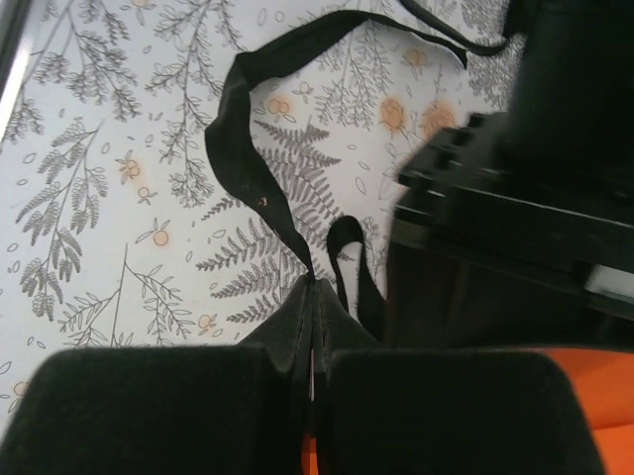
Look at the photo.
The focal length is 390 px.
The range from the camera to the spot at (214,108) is 23.4 cm.
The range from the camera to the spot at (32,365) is 20.9 cm.
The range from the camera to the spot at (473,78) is 29.3 cm.
